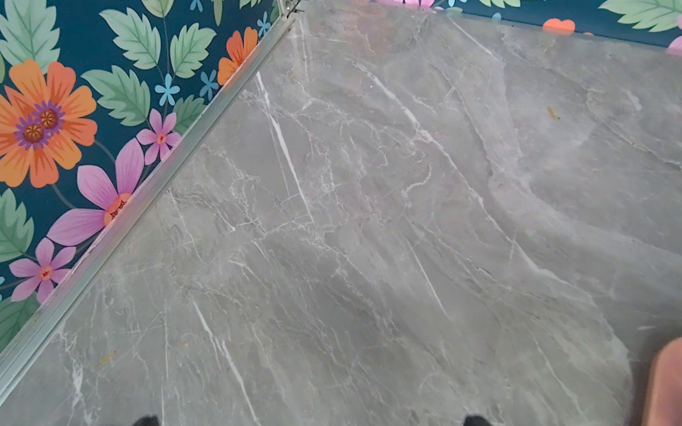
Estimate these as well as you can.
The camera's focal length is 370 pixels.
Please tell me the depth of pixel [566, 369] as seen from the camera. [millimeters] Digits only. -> 250
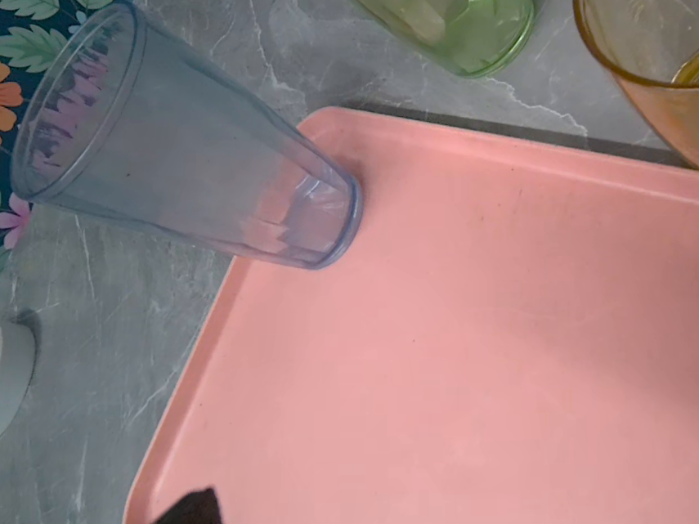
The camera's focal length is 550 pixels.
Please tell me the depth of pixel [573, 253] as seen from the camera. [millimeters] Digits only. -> 227
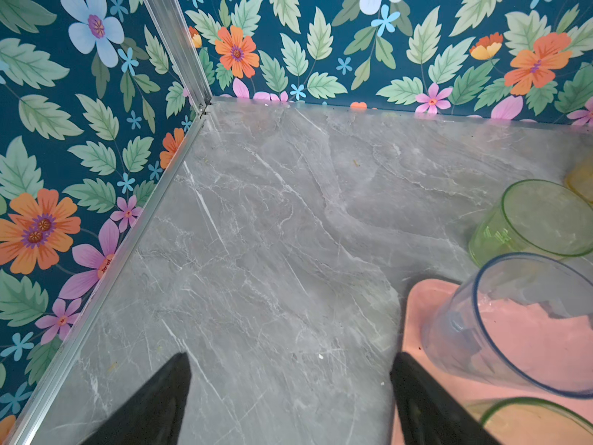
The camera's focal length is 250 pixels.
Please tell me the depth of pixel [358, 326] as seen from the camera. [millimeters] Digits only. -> 300
